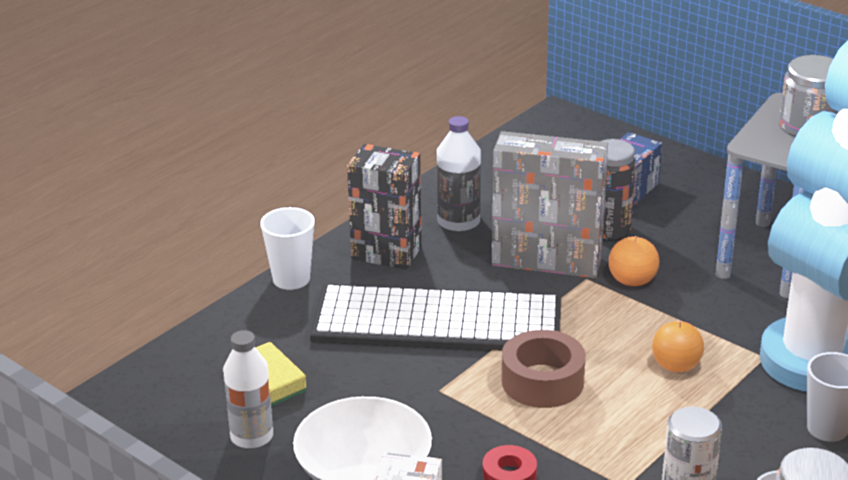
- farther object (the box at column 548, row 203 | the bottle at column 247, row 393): the box
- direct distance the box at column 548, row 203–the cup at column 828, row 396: 1.7 feet
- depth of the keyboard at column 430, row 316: 7.6 feet
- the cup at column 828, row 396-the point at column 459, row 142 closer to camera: the cup at column 828, row 396
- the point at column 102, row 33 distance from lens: 15.2 feet
